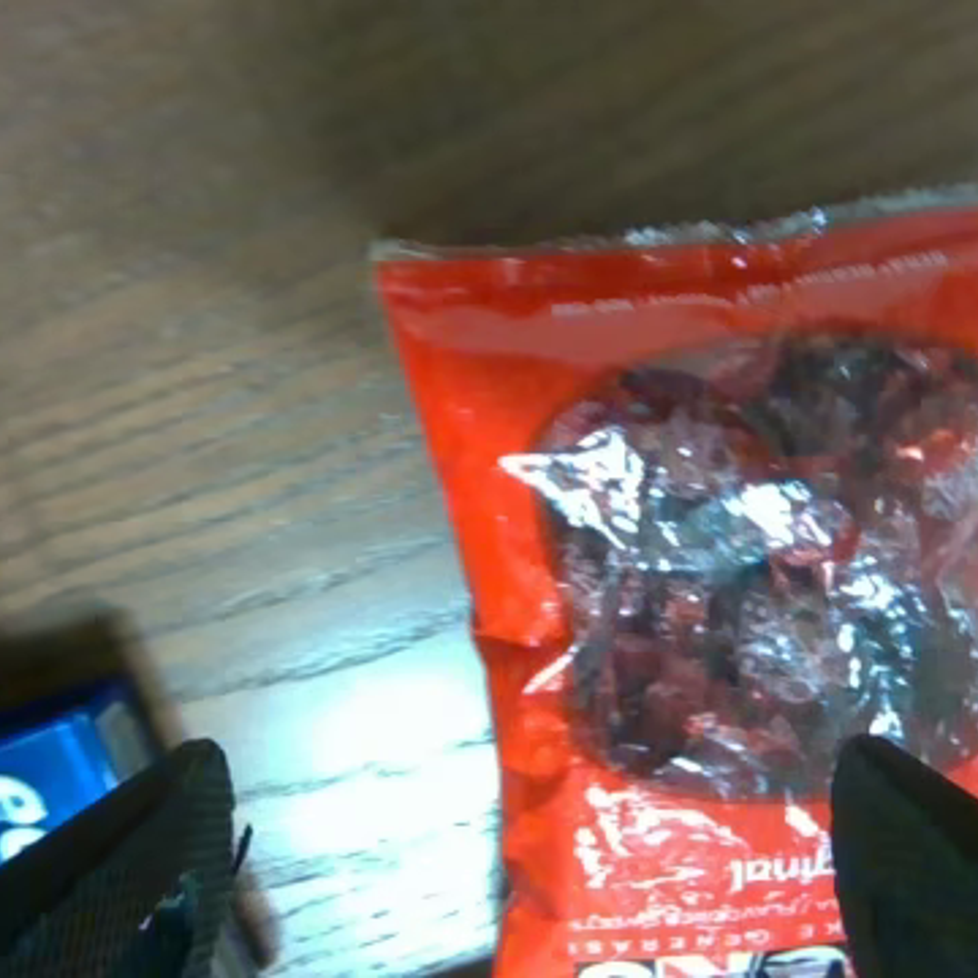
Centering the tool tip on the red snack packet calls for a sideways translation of 3.1 cm right.
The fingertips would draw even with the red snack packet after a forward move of 6.1 cm.
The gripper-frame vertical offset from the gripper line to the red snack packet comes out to 2.6 cm up.
